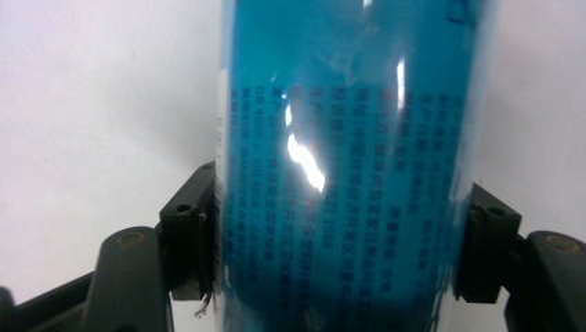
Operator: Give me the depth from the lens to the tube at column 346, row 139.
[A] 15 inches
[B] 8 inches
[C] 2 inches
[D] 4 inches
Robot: C
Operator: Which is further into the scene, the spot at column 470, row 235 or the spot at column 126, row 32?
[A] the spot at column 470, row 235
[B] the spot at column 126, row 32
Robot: B
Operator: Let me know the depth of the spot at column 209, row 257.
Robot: 3 inches
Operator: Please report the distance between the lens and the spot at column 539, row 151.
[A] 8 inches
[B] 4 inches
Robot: B
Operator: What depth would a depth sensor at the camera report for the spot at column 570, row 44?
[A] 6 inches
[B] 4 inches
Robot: B
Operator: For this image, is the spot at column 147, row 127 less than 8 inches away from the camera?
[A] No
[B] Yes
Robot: B
